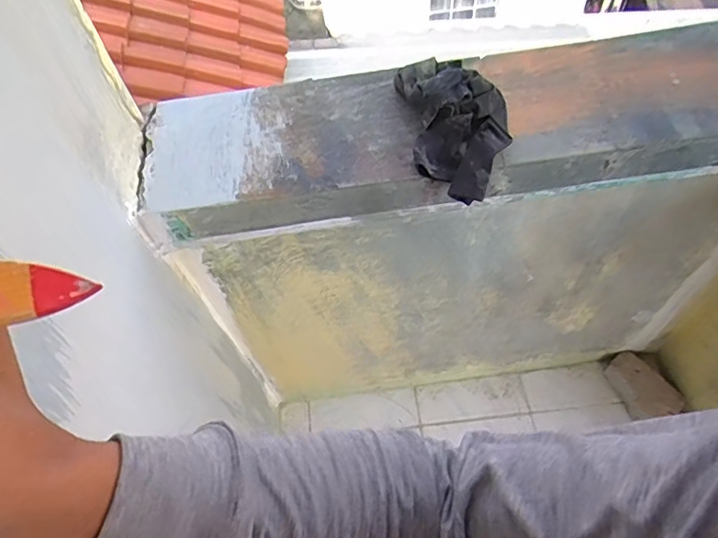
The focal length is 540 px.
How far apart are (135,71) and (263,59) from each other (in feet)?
2.107

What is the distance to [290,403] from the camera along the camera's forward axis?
4.802 ft

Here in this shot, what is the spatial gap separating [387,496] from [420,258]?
0.692 m

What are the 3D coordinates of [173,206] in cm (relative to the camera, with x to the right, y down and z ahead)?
(-24.5, -8.3, 70.5)

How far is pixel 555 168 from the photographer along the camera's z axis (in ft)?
2.344

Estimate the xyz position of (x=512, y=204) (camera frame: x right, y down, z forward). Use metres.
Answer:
(0.229, -0.096, 0.797)

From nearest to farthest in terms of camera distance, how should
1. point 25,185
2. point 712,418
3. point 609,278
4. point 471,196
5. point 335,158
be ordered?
point 712,418
point 25,185
point 471,196
point 335,158
point 609,278

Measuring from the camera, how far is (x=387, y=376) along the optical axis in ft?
4.675

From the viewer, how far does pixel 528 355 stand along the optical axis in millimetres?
1398

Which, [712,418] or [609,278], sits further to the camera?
[609,278]

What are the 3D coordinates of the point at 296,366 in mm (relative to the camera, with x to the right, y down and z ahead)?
(-156, 243, 1330)

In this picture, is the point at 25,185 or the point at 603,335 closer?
the point at 25,185

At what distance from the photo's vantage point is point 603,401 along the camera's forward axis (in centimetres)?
139.7

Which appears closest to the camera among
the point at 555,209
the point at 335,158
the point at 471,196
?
the point at 471,196

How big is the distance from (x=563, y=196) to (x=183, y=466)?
68.8 centimetres

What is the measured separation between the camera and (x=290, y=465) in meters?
0.273

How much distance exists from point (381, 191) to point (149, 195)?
0.310 meters

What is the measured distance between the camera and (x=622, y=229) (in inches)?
37.25

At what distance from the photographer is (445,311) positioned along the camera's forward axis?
1.143 m

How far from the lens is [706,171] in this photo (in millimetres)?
786

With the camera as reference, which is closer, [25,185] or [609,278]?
[25,185]

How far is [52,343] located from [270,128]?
1.374 ft

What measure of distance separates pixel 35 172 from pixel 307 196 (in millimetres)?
312
